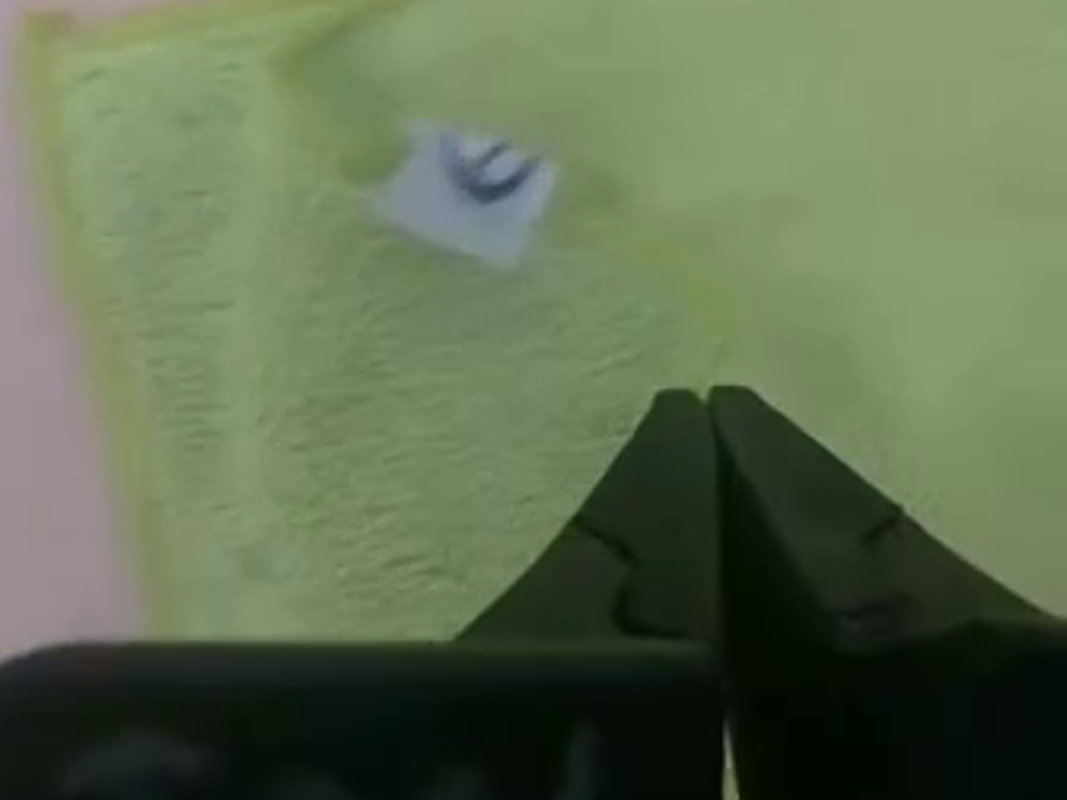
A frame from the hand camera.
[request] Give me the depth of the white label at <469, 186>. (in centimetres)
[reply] Depth: 14.3 cm.
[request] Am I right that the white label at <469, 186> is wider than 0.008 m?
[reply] yes
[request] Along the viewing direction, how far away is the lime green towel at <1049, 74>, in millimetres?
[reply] It's 137 mm away.
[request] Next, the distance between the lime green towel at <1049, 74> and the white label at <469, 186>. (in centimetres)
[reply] Roughly 7.9 cm.
